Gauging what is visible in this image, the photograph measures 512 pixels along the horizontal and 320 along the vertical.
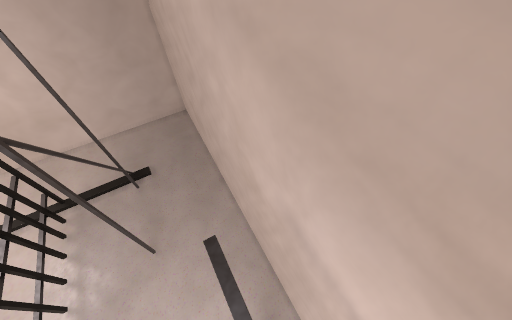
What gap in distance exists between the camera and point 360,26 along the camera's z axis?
30.5 cm

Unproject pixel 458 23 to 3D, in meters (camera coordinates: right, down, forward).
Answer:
(0.197, -0.133, 0.214)

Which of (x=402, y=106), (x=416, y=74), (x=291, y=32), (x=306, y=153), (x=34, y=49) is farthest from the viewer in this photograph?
(x=34, y=49)

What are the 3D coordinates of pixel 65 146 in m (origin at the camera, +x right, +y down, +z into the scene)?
(-2.474, -0.175, 2.853)

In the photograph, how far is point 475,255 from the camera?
0.954ft

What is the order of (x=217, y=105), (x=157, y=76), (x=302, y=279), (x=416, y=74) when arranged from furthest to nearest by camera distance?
(x=157, y=76) → (x=217, y=105) → (x=302, y=279) → (x=416, y=74)

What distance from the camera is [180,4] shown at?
112.6cm

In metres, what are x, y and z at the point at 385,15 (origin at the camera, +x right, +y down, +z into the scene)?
(0.159, -0.178, 0.270)

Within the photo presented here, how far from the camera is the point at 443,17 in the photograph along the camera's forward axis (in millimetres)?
222

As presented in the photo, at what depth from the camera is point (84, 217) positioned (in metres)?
2.320

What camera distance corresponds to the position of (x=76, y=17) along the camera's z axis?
2068 mm

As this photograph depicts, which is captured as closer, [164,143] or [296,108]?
[296,108]

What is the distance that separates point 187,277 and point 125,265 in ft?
1.976

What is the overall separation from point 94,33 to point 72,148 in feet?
5.092

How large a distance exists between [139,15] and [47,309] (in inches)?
106.74

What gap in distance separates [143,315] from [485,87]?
2356mm

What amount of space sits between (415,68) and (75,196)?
4.933 feet

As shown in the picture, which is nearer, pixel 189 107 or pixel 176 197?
pixel 176 197

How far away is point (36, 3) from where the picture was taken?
6.195 feet

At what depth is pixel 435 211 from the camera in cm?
31.7

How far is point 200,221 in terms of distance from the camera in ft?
7.405

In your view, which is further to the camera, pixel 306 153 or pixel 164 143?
pixel 164 143

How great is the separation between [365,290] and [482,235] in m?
0.419
